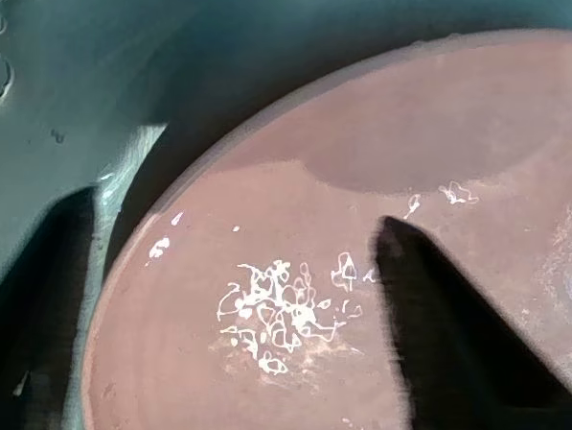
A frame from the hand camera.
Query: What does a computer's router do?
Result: Directs data between networks
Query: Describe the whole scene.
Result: A large, round, glossy pinkish surface with a raised rim, like a plate, fills most of the view, with bright white reflections and a darker shadow on it. It rests on a dark teal-grey surface. Two dark, blurry gripper fingers reach in from the left and the lower right.
Query: Compute the norm of the vector from point [528, 12] to the plate at [291, 394]. (Unit: inches)
Result: Roughly 4.5 in.
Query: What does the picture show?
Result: A close view of a gripper's two dark fingers over a shiny, pinkish, round plate-like object on a teal-grey surface.
Query: Point [299, 197] closer than the plate at [291, 394]?
Result: Yes.
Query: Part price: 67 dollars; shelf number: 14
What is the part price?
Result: 67 dollars
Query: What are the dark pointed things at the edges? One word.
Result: Fingers
